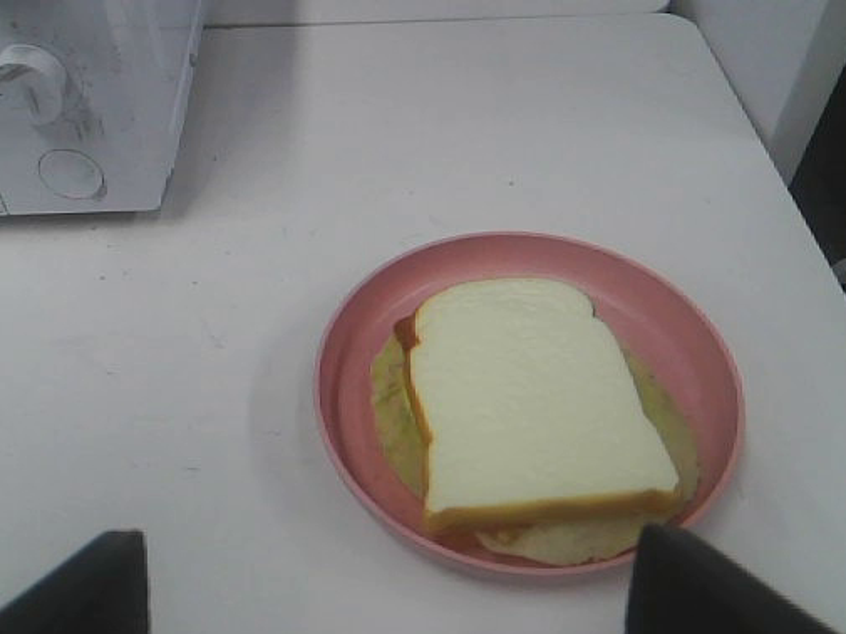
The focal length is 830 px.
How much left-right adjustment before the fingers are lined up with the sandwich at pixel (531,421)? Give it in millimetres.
My estimate is 68 millimetres to the right.

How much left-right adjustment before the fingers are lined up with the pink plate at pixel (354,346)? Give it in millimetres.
My estimate is 12 millimetres to the left.

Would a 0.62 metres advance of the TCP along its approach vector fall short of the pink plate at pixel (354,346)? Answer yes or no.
no

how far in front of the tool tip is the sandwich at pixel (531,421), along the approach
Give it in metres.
About 0.234 metres along the axis.

